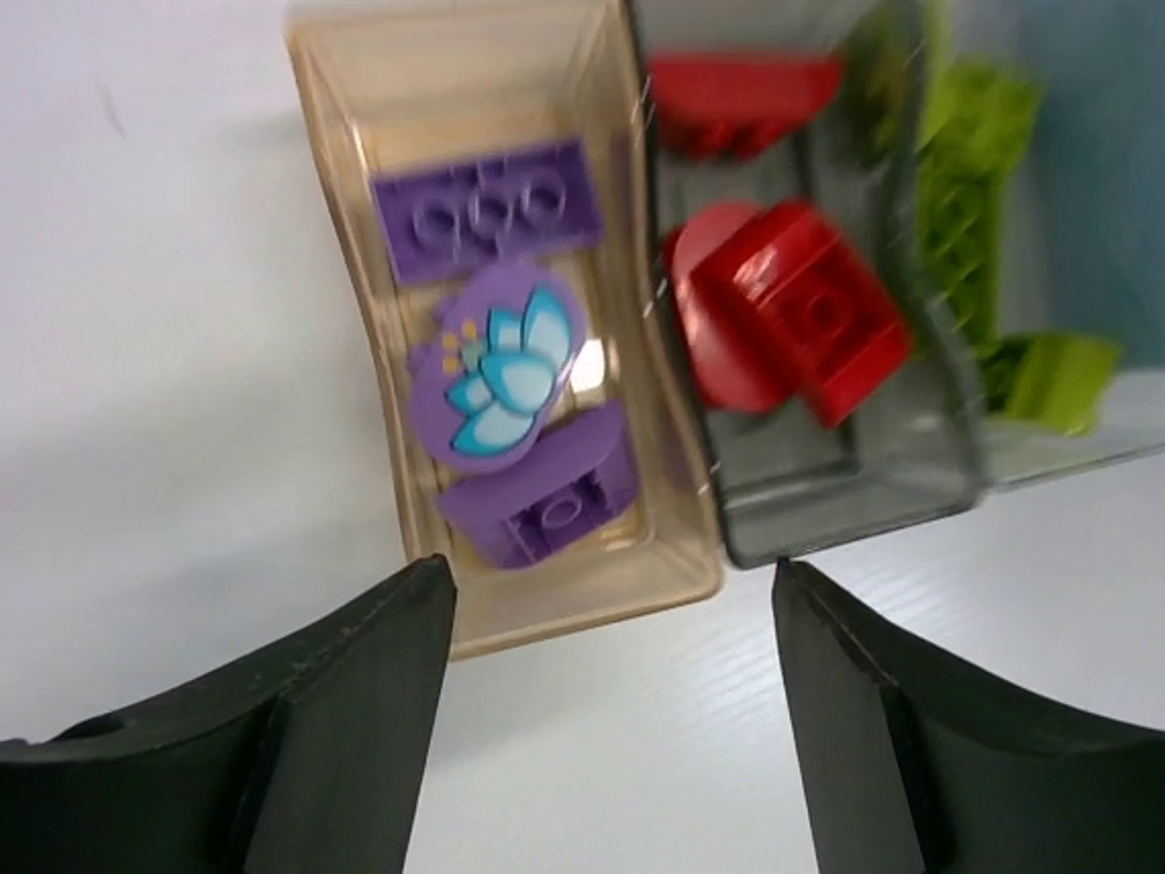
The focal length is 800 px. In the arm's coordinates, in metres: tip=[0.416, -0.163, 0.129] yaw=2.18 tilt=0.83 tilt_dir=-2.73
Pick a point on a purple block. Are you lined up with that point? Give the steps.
Purple block: at (464, 215)
Going straight down, the gripper lands at: (556, 519)
Offset right in the image ≈ -0.026 m
Offset up in the image ≈ 0.091 m
Image right, in the arm's axes = (cos(yaw), sin(yaw)) = (cos(2.18), sin(2.18)) = (-0.572, 0.820)
Image up, in the arm's axes = (-sin(yaw), cos(yaw)) = (-0.820, -0.572)
Move = offset right × image right + offset up × image up = -0.026 × (-0.572, 0.820) + 0.091 × (-0.820, -0.572) = (-0.060, -0.073) m
Goal = tip + move = (0.416, -0.163) + (-0.060, -0.073) = (0.356, -0.236) m
Distance to move = √((-0.060)² + (-0.073)²) = 0.094 m
Lined up (within 0.02 m)? 0.094 ≥ 0.02, so no
